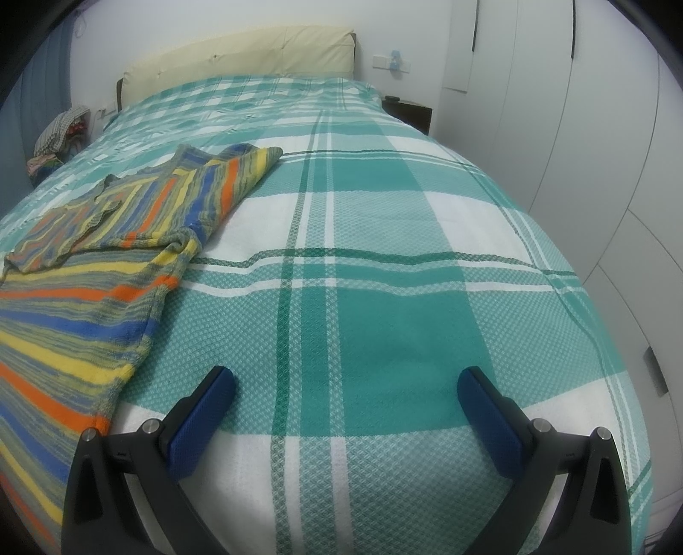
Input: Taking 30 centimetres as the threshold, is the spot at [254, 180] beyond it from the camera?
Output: Nope
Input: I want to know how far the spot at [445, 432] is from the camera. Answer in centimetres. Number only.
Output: 7.9
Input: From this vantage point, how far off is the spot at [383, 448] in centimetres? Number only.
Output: 7.5
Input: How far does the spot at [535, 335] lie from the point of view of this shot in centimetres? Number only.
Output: 10.9
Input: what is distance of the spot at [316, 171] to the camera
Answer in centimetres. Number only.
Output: 21.5
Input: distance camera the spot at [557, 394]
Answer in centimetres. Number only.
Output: 8.5
